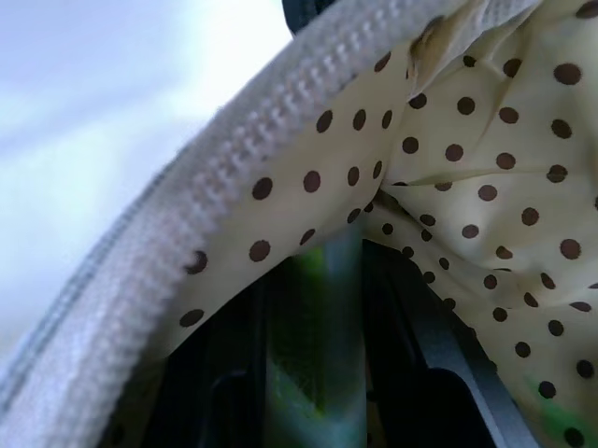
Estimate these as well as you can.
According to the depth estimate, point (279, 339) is 7.4 cm from the camera.
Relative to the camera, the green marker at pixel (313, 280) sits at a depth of 7.2 cm.
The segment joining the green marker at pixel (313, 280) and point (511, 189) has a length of 4.5 cm.
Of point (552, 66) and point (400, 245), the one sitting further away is point (400, 245).
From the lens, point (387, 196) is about 8.9 cm away.
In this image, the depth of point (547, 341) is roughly 7.6 cm.
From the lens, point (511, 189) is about 7.6 cm away.
